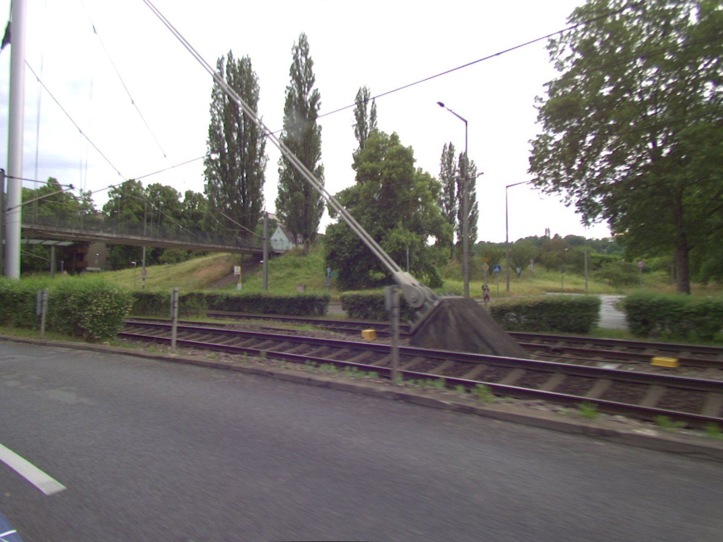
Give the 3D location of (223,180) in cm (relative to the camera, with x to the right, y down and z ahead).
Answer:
(-1889, -1194, 6021)

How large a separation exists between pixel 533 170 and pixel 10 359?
29.1 m

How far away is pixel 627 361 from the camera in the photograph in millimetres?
9703

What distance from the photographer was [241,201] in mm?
64768

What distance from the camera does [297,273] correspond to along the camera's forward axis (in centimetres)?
4949

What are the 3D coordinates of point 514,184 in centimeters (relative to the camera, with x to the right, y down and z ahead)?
(1550, -852, 4720)

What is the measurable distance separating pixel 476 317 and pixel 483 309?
85 cm

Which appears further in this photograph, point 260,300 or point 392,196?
point 392,196

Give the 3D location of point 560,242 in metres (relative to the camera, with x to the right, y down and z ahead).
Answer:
(34.75, -4.87, 82.20)

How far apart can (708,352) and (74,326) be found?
15051 millimetres

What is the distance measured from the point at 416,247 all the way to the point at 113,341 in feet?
97.3

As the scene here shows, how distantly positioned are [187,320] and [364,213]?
2701 centimetres

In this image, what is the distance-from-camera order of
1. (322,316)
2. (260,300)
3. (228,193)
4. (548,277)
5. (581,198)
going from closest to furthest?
(322,316)
(260,300)
(581,198)
(228,193)
(548,277)

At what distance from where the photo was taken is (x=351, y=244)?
135 feet

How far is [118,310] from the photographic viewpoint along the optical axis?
11079 mm

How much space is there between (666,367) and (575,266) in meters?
79.1

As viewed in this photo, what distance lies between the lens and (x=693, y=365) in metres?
9.04

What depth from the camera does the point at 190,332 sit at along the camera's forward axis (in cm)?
1408

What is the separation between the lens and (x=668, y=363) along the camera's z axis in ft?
27.5

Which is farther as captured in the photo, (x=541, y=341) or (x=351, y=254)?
(x=351, y=254)

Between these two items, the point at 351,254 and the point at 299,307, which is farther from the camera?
the point at 351,254

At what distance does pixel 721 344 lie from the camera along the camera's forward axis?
11249 millimetres

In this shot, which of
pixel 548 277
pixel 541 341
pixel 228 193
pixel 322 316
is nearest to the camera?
pixel 541 341
